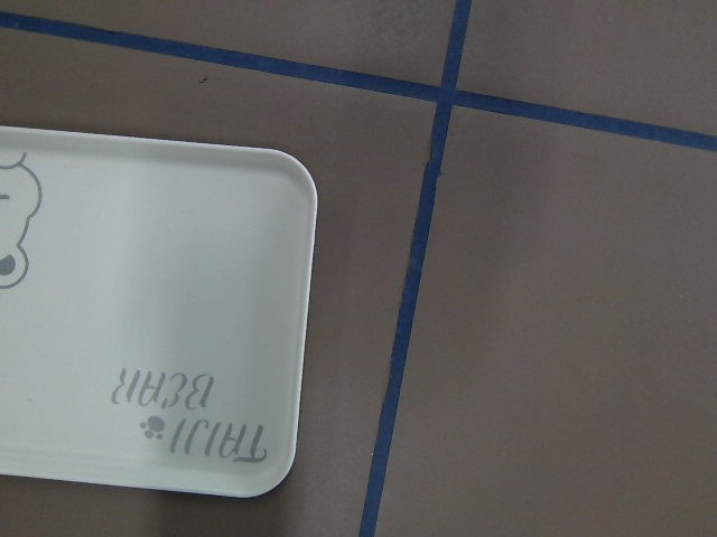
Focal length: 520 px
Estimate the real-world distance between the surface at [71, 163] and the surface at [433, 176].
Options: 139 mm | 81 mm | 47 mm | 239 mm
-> 239 mm
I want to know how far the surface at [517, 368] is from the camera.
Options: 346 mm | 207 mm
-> 346 mm
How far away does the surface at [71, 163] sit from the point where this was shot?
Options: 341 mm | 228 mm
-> 341 mm
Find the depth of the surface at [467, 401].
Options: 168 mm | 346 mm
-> 346 mm
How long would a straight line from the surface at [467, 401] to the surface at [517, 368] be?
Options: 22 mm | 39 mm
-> 39 mm
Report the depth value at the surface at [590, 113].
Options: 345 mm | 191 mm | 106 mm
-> 345 mm
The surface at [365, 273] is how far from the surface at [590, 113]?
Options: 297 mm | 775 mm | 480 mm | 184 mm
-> 184 mm
